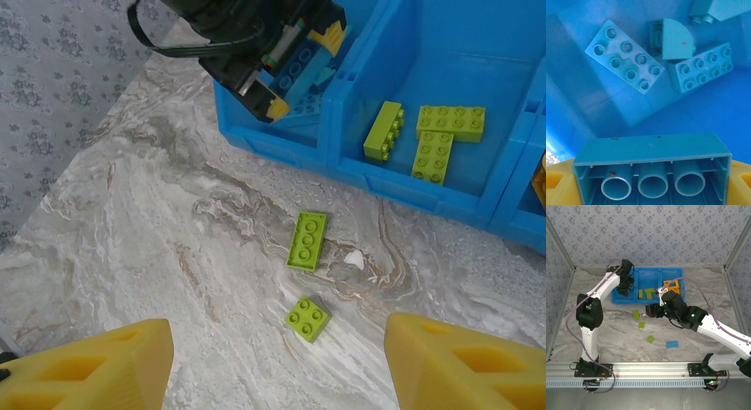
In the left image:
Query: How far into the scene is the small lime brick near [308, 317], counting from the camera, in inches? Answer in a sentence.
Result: The estimated depth of the small lime brick near [308, 317] from the camera is 12.5 inches.
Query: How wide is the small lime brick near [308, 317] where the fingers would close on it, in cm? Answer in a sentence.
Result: Side to side, the width of the small lime brick near [308, 317] is about 3.3 centimetres.
